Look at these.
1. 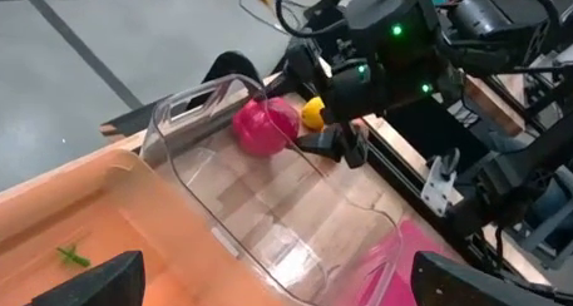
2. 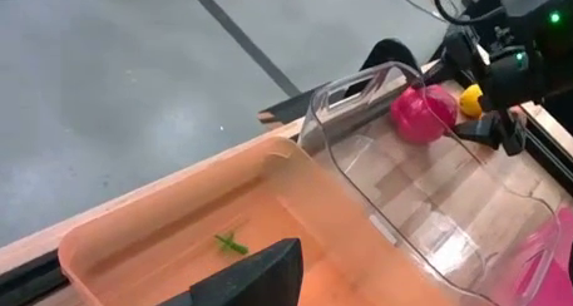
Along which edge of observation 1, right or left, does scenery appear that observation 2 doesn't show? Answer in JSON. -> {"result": "right"}
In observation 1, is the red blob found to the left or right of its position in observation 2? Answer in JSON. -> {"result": "left"}
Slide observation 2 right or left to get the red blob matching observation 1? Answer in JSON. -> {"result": "left"}
